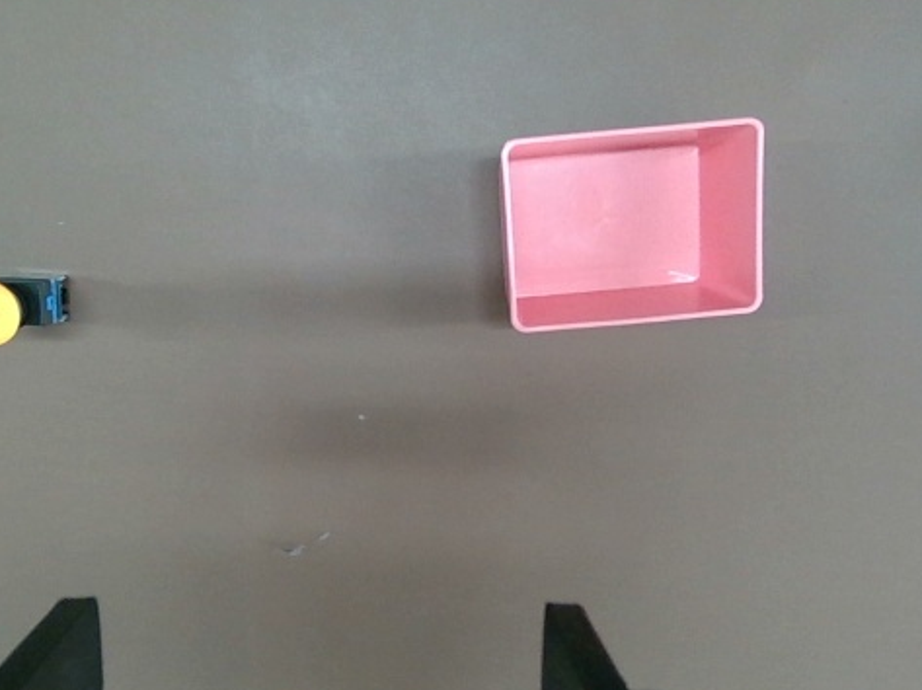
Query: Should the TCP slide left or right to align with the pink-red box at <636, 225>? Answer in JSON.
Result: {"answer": "right"}
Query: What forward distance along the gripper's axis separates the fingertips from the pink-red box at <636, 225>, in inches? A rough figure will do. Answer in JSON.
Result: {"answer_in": 13}
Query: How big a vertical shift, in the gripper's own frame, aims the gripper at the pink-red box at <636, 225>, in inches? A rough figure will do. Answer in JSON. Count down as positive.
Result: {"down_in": -4}
